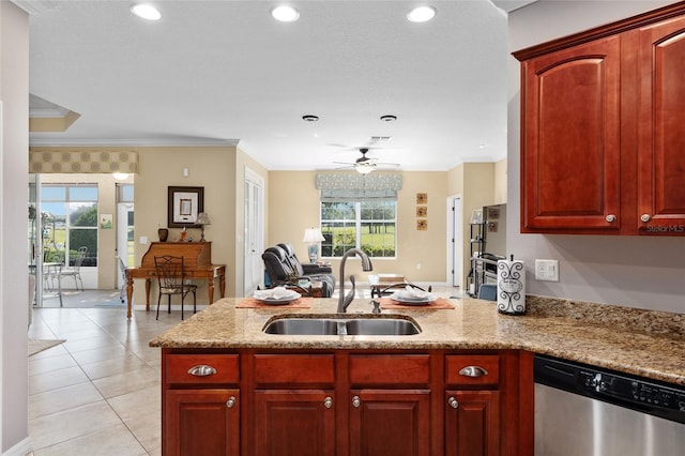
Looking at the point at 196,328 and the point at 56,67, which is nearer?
the point at 196,328

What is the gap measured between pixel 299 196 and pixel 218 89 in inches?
194

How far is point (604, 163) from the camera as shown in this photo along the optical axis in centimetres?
163

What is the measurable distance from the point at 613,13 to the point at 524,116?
663 millimetres

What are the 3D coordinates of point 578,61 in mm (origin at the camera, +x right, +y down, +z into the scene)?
(1034, -729, 1687)

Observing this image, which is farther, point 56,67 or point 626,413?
point 56,67

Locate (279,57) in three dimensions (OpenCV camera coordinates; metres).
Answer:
(-0.50, -1.36, 3.06)

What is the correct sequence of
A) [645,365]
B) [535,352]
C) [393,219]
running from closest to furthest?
[645,365], [535,352], [393,219]

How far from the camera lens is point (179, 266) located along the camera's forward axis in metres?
5.44

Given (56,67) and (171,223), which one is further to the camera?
(171,223)

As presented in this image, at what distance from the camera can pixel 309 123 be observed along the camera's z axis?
4.95 meters

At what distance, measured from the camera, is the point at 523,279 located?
2080 millimetres

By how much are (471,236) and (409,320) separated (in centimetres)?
577

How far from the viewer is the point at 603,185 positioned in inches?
64.2

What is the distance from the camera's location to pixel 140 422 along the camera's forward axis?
104 inches

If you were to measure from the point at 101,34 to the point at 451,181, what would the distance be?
6901mm

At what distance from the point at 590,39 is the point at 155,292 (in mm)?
6073

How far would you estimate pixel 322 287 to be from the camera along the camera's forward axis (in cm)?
502

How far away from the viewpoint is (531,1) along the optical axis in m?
2.09

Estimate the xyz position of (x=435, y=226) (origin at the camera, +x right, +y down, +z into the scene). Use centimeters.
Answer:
(206, -4, 858)

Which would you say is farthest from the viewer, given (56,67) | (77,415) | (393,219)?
(393,219)

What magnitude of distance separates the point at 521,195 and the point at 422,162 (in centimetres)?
595

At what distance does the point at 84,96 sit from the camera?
4.04 metres
